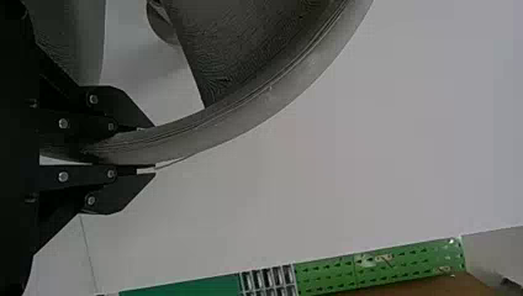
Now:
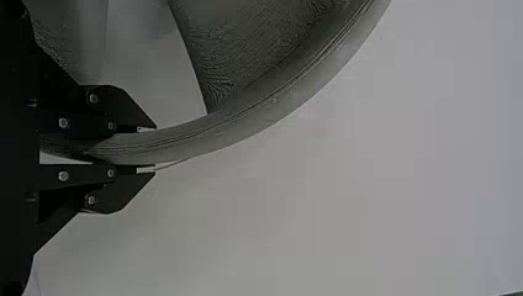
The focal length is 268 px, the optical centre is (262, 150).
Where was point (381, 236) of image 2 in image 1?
[308, 231]
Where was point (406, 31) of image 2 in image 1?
[334, 108]
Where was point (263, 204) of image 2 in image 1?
[237, 208]
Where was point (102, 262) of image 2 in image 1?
[126, 240]
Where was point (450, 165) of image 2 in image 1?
[352, 192]
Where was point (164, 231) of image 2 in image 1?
[171, 221]
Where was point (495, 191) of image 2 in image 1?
[375, 209]
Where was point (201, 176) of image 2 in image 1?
[198, 188]
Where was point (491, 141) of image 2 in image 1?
[376, 179]
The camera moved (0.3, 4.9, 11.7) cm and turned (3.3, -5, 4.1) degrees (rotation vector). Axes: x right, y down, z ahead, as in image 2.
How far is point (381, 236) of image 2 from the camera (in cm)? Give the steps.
In image 1: (308, 231)
Lens distortion: small
Corrected for the turn = (308, 231) rotated by (-3.3, 5, -4.1) degrees = (340, 245)
Shift in x = 340 - 381 = -41 px
Pixels from centre = 340 - 262 = 78 px
Depth = (focal length × move right - pixels from centre × move ahead) / shift = (268 × 0.3 - 78 × 11.7) / (-41) = (80.4 - 912.6) / (-41) = -832.2 / (-41) = 20.3 cm
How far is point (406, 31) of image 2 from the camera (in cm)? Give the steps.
In image 1: (334, 108)
Lens distortion: small
Corrected for the turn = (334, 108) rotated by (-3.3, 5, -4.1) degrees = (356, 117)
Shift in y = 117 - 31 = 86 px
Pixels from centre = 117 - 150 = -33 px
Depth = (focal length × move down - pixels from centre × move ahead) / shift = (268 × 4.9 - (-33) × 11.7) / 86 = (1313.2 - (-386.1)) / 86 = 1699.3 / 86 = 19.8 cm
